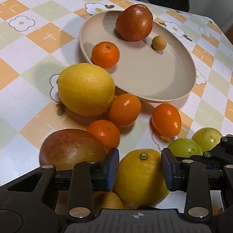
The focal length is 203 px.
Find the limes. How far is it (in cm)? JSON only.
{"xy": [185, 147], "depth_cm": 21.1}
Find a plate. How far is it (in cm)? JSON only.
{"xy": [170, 74], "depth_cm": 32.9}
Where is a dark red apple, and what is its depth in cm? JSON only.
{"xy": [134, 22], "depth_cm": 29.9}
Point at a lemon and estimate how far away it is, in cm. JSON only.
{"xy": [142, 179], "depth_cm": 14.7}
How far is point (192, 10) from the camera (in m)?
1.36
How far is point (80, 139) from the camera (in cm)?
15.1
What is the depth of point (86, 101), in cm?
19.4
